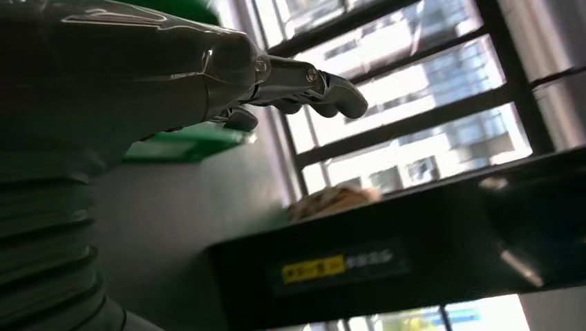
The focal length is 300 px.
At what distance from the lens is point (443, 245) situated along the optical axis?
35.8 cm

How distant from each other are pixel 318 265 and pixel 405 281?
112 mm

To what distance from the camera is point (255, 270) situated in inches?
16.94

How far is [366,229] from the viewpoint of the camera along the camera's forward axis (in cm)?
38.7

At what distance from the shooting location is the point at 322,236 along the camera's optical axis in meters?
0.405

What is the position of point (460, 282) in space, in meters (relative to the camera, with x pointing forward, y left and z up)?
(0.351, -0.198, -0.136)

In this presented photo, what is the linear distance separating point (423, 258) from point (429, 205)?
0.213 feet

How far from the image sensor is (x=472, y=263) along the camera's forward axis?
0.348m

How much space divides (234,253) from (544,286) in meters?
0.382

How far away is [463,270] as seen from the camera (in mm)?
351

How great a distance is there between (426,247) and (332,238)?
0.384ft

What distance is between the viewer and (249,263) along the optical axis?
1.423 ft

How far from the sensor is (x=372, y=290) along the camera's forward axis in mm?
380

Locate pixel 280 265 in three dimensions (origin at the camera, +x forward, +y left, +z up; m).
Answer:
(0.420, 0.018, -0.138)

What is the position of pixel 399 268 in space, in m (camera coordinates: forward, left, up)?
(0.372, -0.133, -0.126)

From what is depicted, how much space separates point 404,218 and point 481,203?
88 millimetres

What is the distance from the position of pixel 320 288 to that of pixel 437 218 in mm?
175

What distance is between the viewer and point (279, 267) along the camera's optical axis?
0.419 metres
